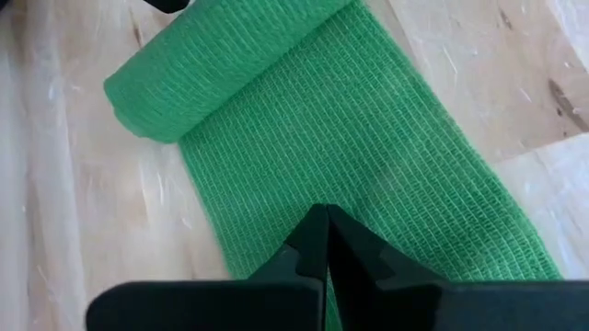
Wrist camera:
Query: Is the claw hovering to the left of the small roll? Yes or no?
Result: no
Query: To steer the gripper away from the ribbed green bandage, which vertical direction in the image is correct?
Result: down
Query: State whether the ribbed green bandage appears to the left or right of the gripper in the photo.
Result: right
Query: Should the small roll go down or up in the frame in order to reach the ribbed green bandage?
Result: down
